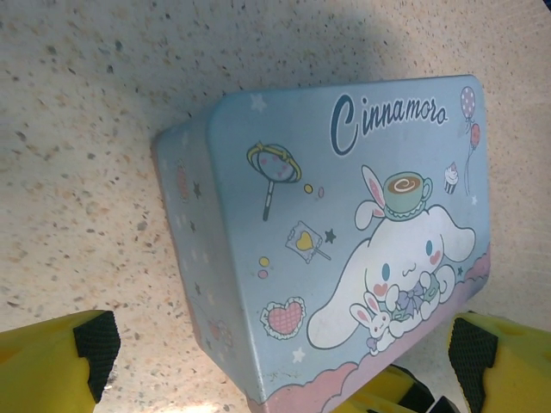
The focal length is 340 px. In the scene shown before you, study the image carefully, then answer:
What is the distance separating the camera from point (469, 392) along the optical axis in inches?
3.31

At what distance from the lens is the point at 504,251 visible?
39.8 cm

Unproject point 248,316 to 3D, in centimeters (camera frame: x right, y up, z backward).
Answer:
(-0.9, -3.8, -11.6)

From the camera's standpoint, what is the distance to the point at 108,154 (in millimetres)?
152

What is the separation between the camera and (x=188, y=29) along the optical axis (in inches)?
6.69

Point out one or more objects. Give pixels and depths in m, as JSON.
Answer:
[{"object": "tin box", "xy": [258, 258], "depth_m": 0.116}]

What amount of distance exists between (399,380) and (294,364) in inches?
5.04

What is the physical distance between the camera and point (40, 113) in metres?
0.137

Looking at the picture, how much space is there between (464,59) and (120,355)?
0.374m

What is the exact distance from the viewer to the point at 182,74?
0.169 metres

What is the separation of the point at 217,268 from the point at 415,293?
0.101m

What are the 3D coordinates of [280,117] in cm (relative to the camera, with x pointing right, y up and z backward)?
(0.2, 3.0, -11.5)

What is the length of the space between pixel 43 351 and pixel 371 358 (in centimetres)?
12.8

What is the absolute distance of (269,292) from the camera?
120mm

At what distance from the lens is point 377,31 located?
250 millimetres

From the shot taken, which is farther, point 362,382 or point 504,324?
point 362,382

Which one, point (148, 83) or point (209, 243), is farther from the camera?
point (148, 83)

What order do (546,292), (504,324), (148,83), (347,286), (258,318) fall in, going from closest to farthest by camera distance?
1. (504,324)
2. (258,318)
3. (347,286)
4. (148,83)
5. (546,292)
